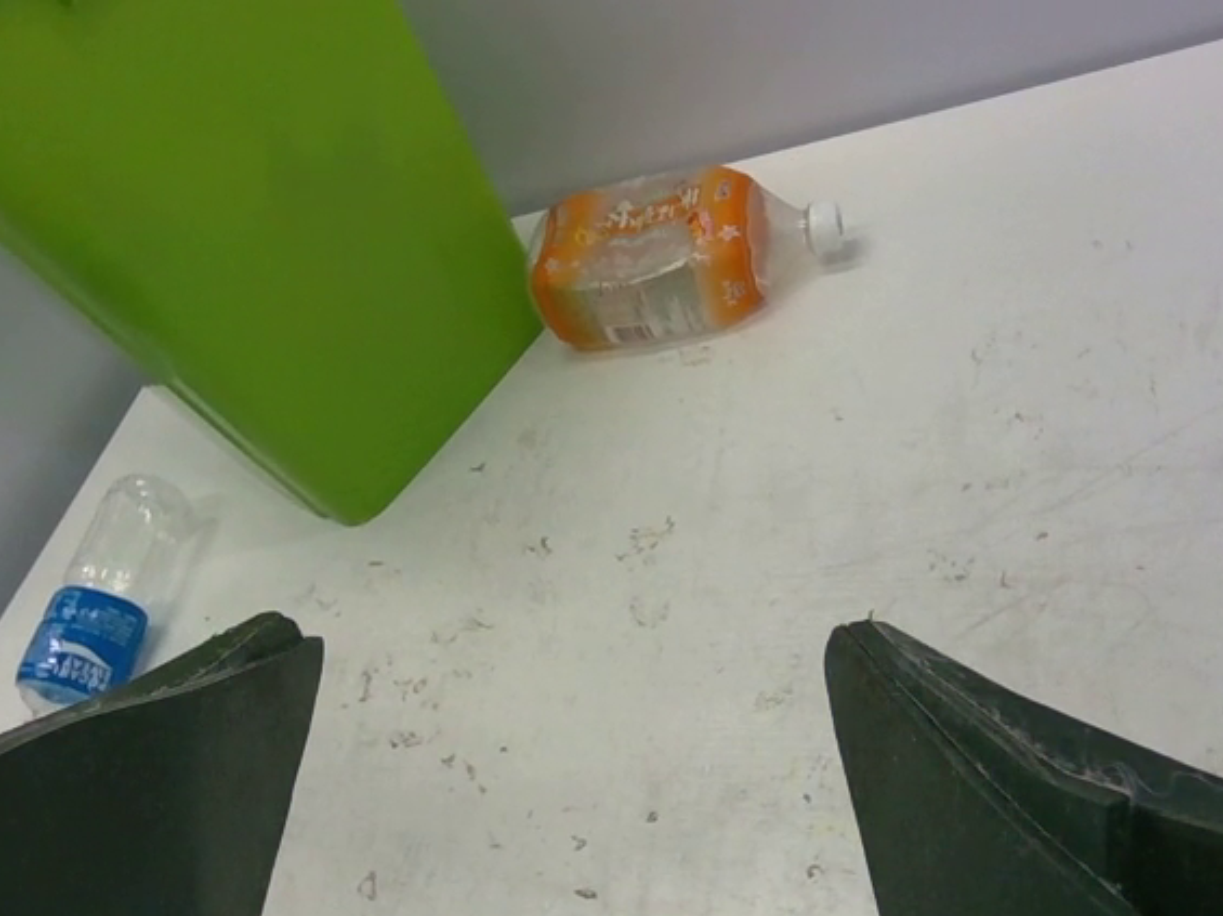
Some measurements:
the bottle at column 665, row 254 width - 0.109 m
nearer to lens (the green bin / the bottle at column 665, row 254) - the green bin
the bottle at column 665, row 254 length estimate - 0.197 m
